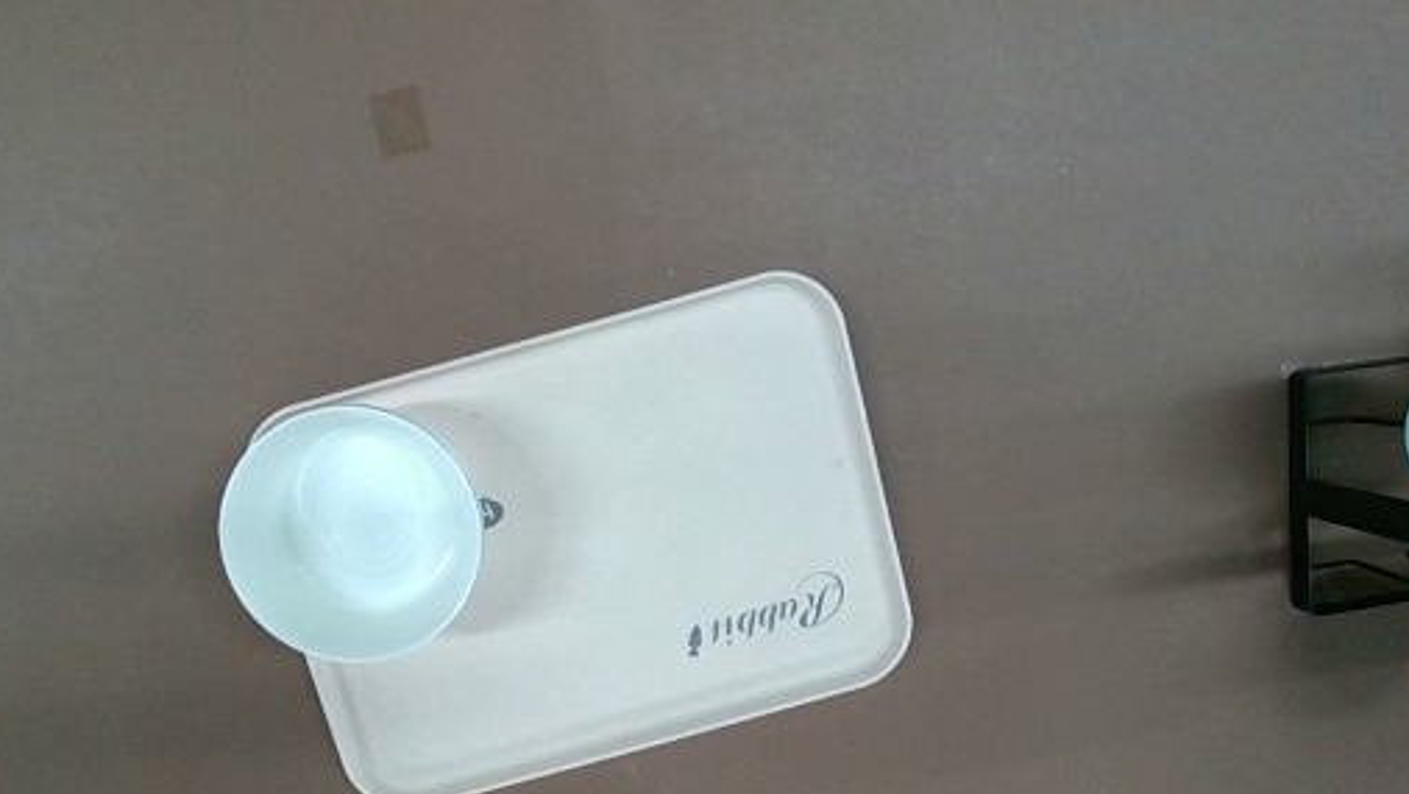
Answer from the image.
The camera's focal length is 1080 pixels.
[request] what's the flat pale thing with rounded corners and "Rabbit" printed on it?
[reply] It's a cream-coloured serving tray.
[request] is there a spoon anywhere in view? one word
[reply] No
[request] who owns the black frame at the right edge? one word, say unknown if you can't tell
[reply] Unknown
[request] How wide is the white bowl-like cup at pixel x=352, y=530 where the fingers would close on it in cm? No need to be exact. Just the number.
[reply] 12
